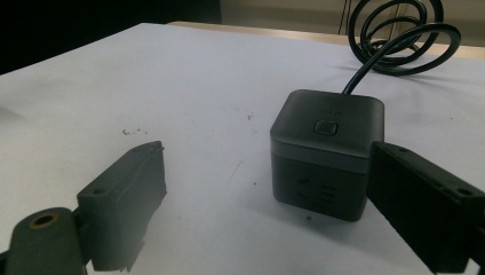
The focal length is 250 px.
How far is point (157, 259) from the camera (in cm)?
15.0
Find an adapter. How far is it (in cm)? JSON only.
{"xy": [327, 128], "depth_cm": 13.7}
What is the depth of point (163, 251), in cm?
15.4
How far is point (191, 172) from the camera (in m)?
0.20
